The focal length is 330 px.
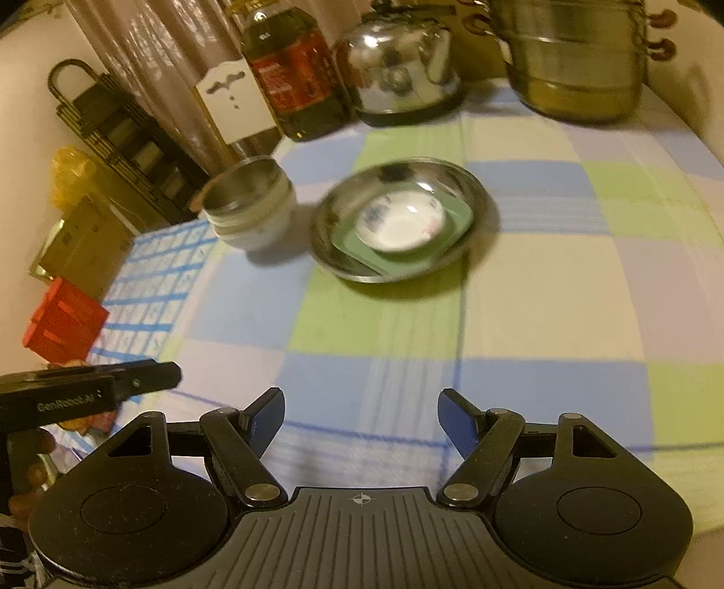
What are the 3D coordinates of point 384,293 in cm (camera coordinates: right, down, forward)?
(2.4, -2.1, 35.2)

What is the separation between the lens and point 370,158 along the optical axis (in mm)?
517

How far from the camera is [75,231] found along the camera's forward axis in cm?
107.3

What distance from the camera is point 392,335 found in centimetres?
32.3

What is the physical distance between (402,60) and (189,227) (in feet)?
3.637

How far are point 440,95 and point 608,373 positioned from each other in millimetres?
517

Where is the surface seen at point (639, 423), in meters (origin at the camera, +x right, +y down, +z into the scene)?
(0.220, 0.087, 0.189)

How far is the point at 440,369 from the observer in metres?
0.286

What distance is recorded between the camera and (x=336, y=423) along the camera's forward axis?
289mm

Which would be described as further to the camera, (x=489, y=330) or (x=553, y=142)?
(x=553, y=142)

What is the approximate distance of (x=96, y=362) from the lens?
100.9 cm

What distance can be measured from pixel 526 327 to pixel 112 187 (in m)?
2.157

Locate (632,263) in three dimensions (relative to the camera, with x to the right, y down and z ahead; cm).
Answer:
(27.6, -5.1, 26.1)

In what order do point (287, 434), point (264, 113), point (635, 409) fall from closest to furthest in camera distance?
1. point (635, 409)
2. point (287, 434)
3. point (264, 113)

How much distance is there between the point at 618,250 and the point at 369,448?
317mm

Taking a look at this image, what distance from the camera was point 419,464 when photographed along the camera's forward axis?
0.809 feet

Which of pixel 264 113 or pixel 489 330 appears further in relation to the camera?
pixel 264 113

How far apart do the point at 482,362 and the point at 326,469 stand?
16.1 centimetres

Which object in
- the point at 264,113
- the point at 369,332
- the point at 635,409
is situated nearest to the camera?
the point at 635,409

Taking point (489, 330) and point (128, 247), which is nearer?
point (489, 330)

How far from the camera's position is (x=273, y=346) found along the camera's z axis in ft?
1.185

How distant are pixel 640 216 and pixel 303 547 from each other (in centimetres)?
43.8

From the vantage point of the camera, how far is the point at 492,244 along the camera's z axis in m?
0.337
